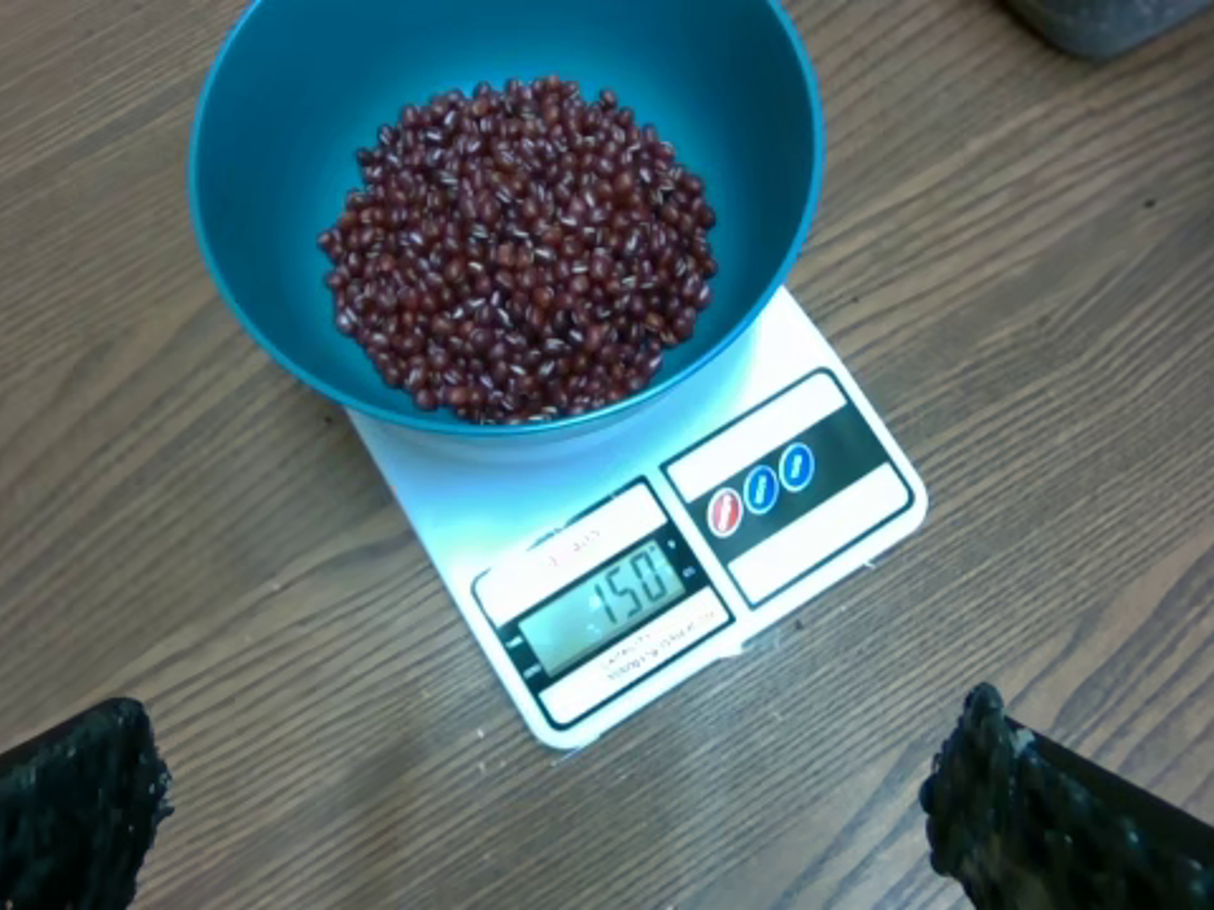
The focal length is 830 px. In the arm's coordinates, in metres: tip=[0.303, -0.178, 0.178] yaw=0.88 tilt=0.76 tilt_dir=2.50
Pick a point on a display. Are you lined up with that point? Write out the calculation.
Display: at (613, 602)
Going straight down, the gripper lands at: (580, 724)
Error right in the image ≈ 0.011 m
Error up in the image ≈ 0.037 m
Image right, in the arm's axes = (cos(yaw), sin(yaw)) = (cos(0.88), sin(0.88)) = (0.637, 0.771)
Image up, in the arm's axes = (-sin(yaw), cos(yaw)) = (-0.771, 0.637)
Move = error right × image right + error up × image up = 0.011 × (0.637, 0.771) + 0.037 × (-0.771, 0.637) = (-0.022, 0.032) m
Target = tip + move = (0.303, -0.178) + (-0.022, 0.032) = (0.281, -0.146) m
Length of the move = √((-0.022)² + 0.032²) = 0.039 m
Lined up (within 0.02 m)? 0.039 ≥ 0.02, so no
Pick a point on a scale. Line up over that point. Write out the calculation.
Scale: at (636, 539)
Going straight down, the gripper lands at: (580, 724)
Error right in the image ≈ 0.018 m
Error up in the image ≈ 0.057 m
Image right, in the arm's axes = (cos(yaw), sin(yaw)) = (cos(0.88), sin(0.88)) = (0.637, 0.771)
Image up, in the arm's axes = (-sin(yaw), cos(yaw)) = (-0.771, 0.637)
Move = error right × image right + error up × image up = 0.018 × (0.637, 0.771) + 0.057 × (-0.771, 0.637) = (-0.032, 0.050) m
Target = tip + move = (0.303, -0.178) + (-0.032, 0.050) = (0.271, -0.128) m
Length of the move = √((-0.032)² + 0.050²) = 0.059 m
Lined up before the move (within 0.02 m)? 0.059 ≥ 0.02, so no
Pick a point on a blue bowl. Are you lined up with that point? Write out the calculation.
Blue bowl: at (324, 64)
Going straight down, the gripper lands at: (580, 724)
Error right in the image ≈ -0.079 m
Error up in the image ≈ 0.194 m
Image right, in the arm's axes = (cos(yaw), sin(yaw)) = (cos(0.88), sin(0.88)) = (0.637, 0.771)
Image up, in the arm's axes = (-sin(yaw), cos(yaw)) = (-0.771, 0.637)
Move = error right × image right + error up × image up = -0.079 × (0.637, 0.771) + 0.194 × (-0.771, 0.637) = (-0.200, 0.063) m
Target = tip + move = (0.303, -0.178) + (-0.200, 0.063) = (0.103, -0.115) m
Length of the move = √((-0.200)² + 0.063²) = 0.210 m
Lined up (within 0.02 m)? 0.210 ≥ 0.02, so no
